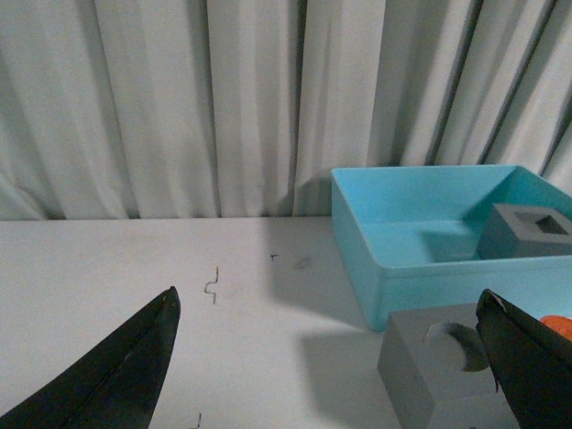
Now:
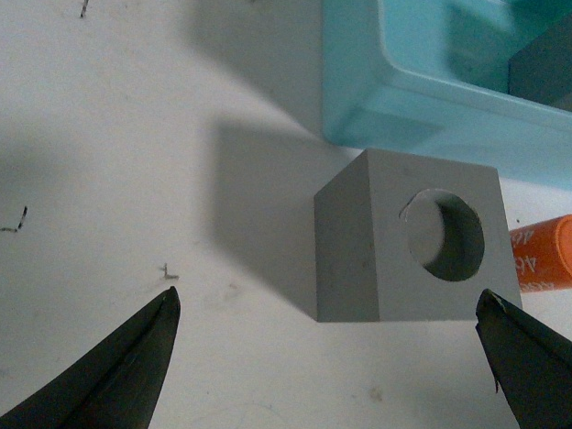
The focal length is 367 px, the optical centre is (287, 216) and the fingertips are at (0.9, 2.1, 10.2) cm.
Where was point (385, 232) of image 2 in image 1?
[418, 352]
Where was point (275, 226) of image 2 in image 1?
[357, 393]
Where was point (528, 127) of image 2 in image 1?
[500, 275]
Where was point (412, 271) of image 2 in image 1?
[445, 371]
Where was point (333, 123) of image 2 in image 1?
[370, 315]
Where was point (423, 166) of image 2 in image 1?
[426, 312]
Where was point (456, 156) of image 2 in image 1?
[449, 303]
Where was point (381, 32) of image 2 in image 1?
[372, 255]
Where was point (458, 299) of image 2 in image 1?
[484, 380]
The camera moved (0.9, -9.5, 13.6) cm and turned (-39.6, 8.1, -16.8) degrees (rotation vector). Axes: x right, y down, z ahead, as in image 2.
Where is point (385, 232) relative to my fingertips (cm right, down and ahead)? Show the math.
Match in image 1: (418, 352)
Lens distortion: small
With the camera's turn undone = (418, 352) rotated by (39.6, -8.1, 16.8) degrees = (353, 114)
Shift in y = 114 - 232 = -118 px
Pixels from centre = 114 - 216 = -102 px
Depth = (focal length * move down - pixels from centre * move ahead) / shift = (367 * (-9.5) - (-102) * 13.6) / (-118) = (-3486.5 - (-1387.2)) / (-118) = -2099.3 / (-118) = 17.8 cm
Right of the camera = (x - centre x) * depth / focal length = (385 - 287) * 17.8 / 367 = 4.8 cm
Down from the camera = (y - centre y) * depth / focal length = (232 - 216) * 17.8 / 367 = 0.8 cm
From the fingertips = (right, down, depth) - fingertips = (4.8, 0.8, 17.8) - (0.9, 2.1, 10.2) = (3.9, -1.3, 7.6) cm
Between the fingers? no
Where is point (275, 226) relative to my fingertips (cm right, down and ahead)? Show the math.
Match in image 1: (357, 393)
Lens distortion: small
With the camera's turn undone = (357, 393) rotated by (39.6, -8.1, 16.8) degrees = (287, 132)
Shift in y = 132 - 226 = -94 px
Pixels from centre = 132 - 216 = -84 px
Depth = (focal length * move down - pixels from centre * move ahead) / shift = (367 * (-9.5) - (-84) * 13.6) / (-94) = (-3486.5 - (-1142.4)) / (-94) = -2344.1 / (-94) = 24.9 cm
Right of the camera = (x - centre x) * depth / focal length = (275 - 287) * 24.9 / 367 = -0.8 cm
Down from the camera = (y - centre y) * depth / focal length = (226 - 216) * 24.9 / 367 = 0.7 cm
From the fingertips = (right, down, depth) - fingertips = (-0.8, 0.7, 24.9) - (0.9, 2.1, 10.2) = (-1.7, -1.4, 14.7) cm
Between the fingers? no
